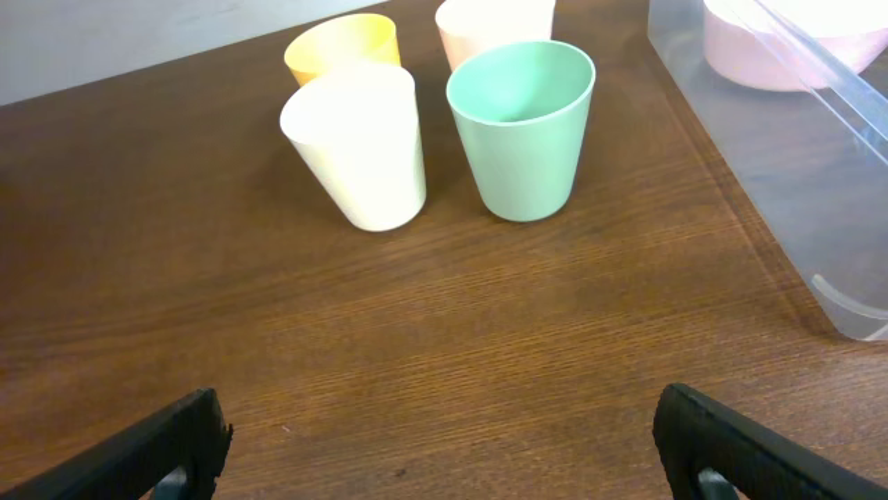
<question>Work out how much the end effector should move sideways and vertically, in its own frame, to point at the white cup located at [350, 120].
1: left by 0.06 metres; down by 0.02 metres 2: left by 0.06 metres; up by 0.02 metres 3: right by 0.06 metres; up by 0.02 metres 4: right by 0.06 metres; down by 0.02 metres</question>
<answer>2</answer>
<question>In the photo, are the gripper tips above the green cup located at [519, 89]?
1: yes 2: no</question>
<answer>2</answer>
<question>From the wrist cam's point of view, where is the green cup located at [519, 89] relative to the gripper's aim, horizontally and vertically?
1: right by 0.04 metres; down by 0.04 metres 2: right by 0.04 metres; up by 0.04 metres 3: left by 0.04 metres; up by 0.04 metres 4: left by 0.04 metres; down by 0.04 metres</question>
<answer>2</answer>
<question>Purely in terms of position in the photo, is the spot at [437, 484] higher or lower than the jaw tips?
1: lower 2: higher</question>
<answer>1</answer>
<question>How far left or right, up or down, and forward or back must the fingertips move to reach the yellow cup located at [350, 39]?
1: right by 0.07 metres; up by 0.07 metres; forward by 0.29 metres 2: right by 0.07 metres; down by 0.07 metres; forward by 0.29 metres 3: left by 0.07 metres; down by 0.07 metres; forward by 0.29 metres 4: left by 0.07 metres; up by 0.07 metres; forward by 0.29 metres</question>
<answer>4</answer>
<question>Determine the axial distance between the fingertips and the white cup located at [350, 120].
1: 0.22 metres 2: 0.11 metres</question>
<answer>1</answer>
